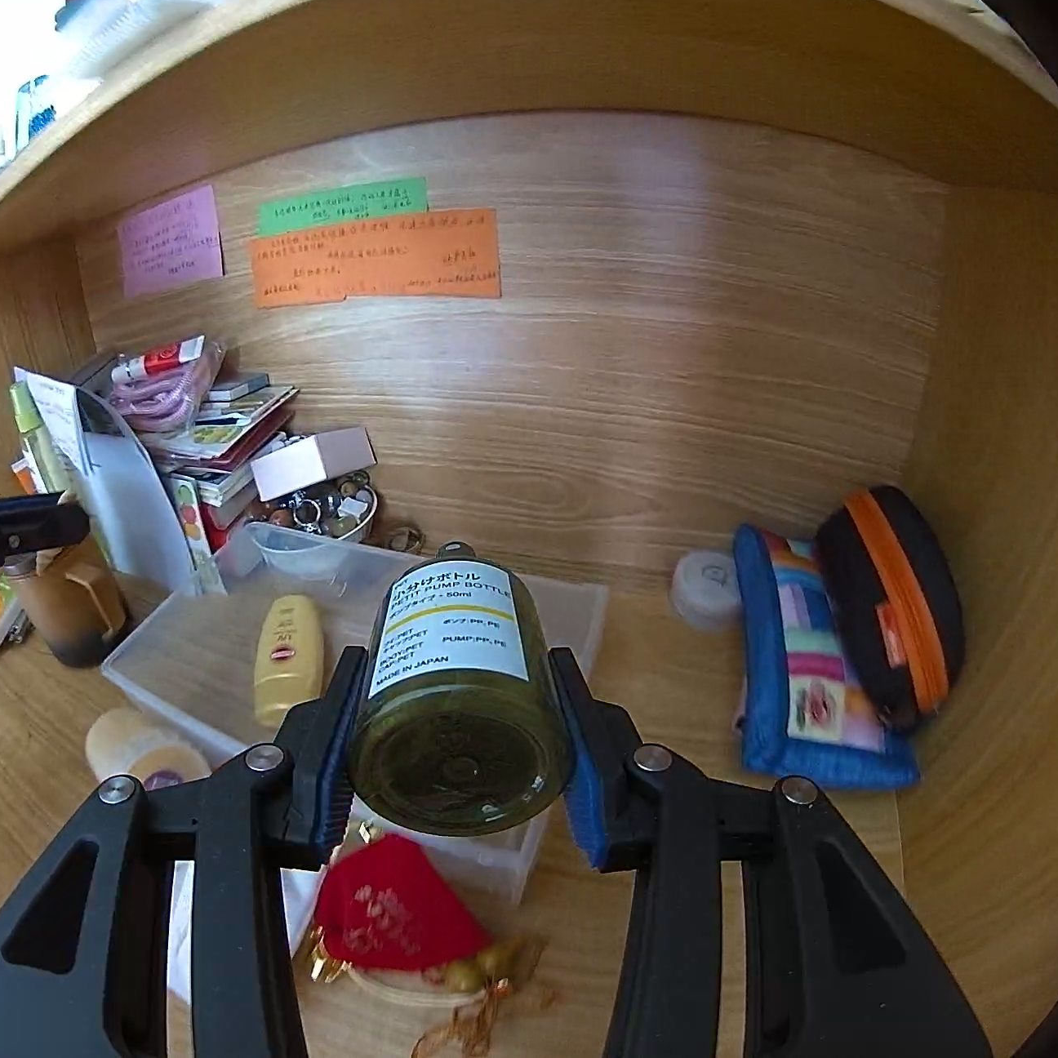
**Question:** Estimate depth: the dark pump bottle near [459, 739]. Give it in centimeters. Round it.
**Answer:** 8 cm.

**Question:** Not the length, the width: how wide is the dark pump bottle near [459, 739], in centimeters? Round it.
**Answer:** 4 cm.

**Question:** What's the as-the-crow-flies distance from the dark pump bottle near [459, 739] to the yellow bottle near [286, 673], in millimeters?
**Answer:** 240 mm.

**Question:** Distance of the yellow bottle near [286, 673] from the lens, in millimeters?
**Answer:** 292 mm.

